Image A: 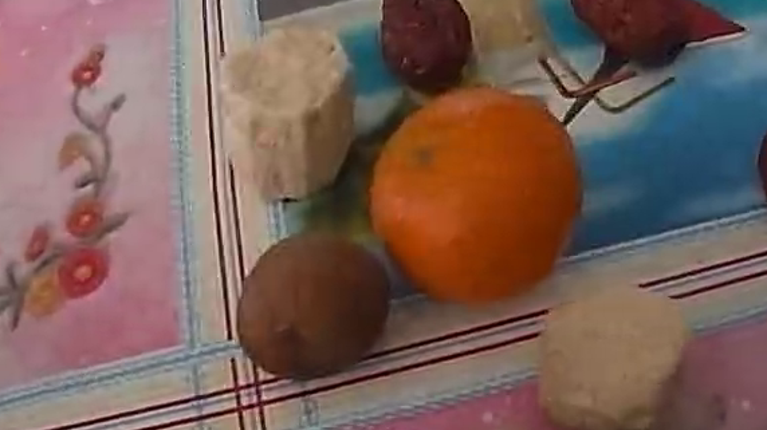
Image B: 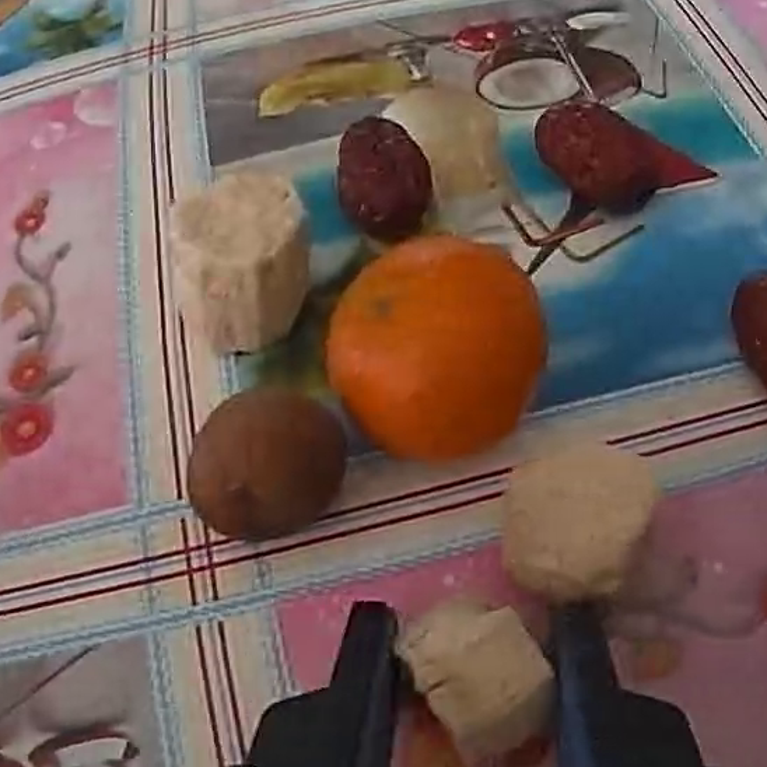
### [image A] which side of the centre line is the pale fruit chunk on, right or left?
right

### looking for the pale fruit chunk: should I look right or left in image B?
right

